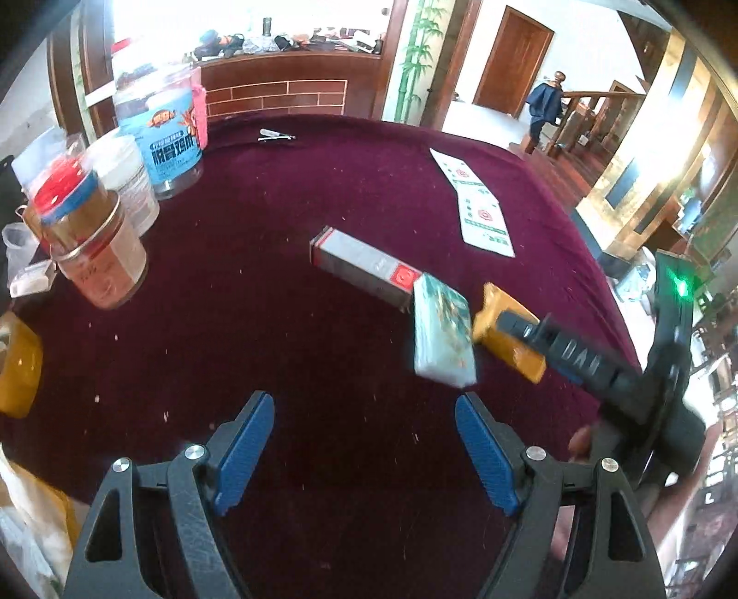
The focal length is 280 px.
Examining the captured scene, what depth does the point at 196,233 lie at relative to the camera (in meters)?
0.245

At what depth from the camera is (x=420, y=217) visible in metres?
0.305

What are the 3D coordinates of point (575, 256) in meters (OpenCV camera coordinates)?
(0.317, -0.092, 0.332)

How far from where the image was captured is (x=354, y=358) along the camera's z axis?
8.15 inches

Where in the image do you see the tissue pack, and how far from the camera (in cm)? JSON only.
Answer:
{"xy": [442, 333], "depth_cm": 19.4}

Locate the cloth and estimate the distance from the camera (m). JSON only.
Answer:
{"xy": [276, 322], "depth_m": 0.212}

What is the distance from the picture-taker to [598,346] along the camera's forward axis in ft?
0.345

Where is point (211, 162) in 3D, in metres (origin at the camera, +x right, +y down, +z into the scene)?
(-0.215, -0.218, 0.312)

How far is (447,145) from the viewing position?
418mm

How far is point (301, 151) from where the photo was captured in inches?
13.64

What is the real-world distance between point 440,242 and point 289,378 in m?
0.208

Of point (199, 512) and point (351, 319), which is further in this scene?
point (351, 319)

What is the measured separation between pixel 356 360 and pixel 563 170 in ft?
9.973

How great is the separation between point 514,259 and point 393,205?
0.517 ft

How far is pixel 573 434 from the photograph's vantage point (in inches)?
7.72

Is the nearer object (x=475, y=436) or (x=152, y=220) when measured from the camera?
(x=475, y=436)

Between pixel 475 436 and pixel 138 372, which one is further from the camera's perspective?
pixel 138 372

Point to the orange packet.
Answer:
(507, 341)

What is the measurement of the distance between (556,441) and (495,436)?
182 mm

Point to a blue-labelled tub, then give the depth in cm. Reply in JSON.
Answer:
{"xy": [161, 134], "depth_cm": 20.1}

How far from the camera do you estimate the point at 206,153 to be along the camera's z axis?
12.70 inches
